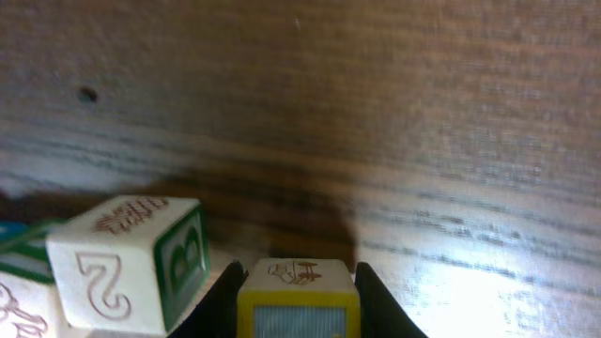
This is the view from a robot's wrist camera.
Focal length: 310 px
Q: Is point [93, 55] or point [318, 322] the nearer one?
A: Point [318, 322]
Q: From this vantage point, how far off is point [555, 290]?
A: 96 millimeters
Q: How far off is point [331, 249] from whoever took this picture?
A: 102 millimeters
